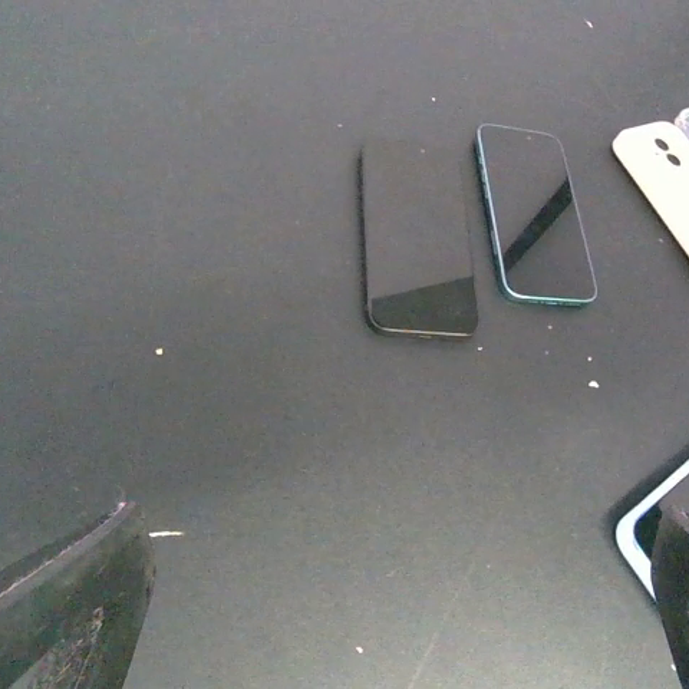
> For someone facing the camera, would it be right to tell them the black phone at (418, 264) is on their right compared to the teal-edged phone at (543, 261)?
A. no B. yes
B. yes
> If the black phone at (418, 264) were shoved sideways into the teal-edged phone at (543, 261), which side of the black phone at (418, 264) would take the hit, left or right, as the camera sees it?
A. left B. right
B. right
